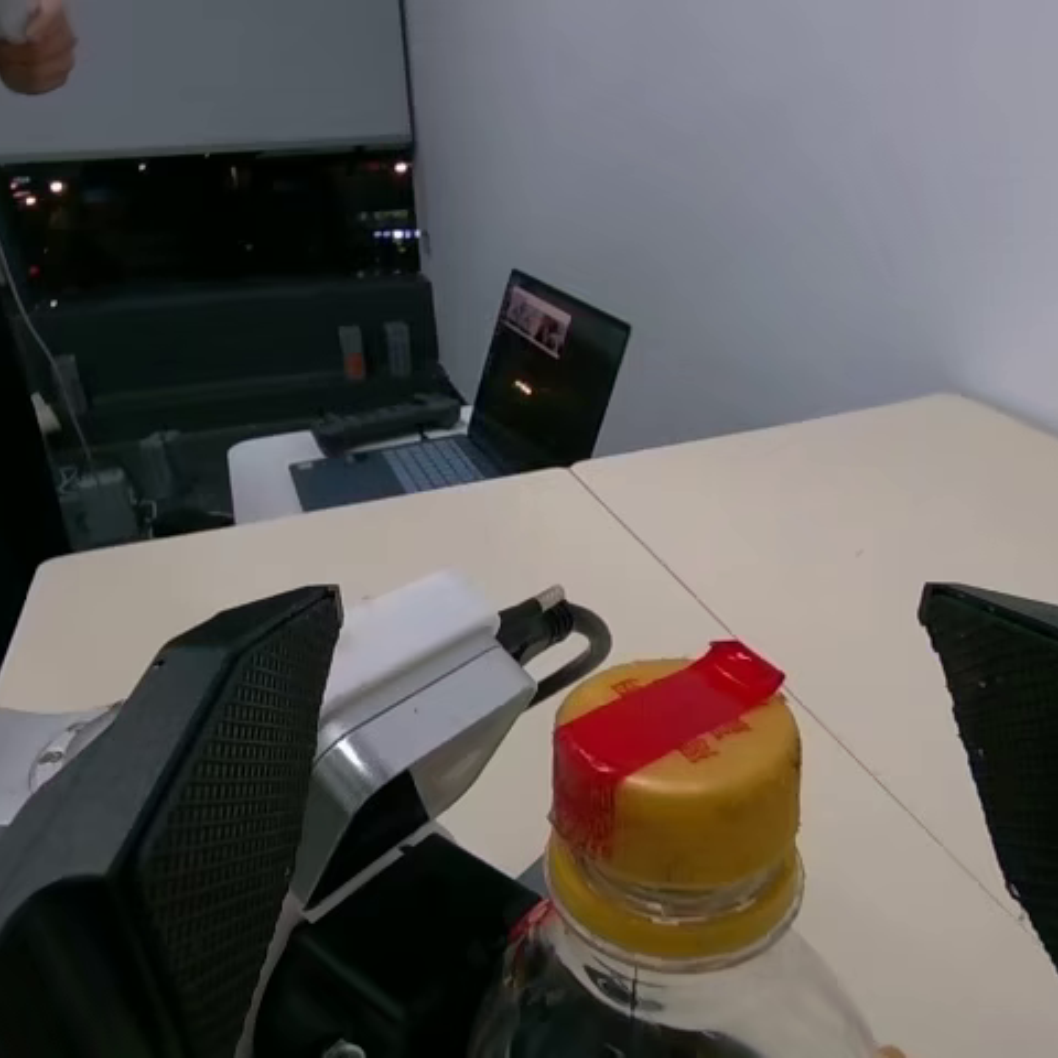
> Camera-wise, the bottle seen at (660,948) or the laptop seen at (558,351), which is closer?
bottle
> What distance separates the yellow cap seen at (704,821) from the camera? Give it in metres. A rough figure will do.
0.09
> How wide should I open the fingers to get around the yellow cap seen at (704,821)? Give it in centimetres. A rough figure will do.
3
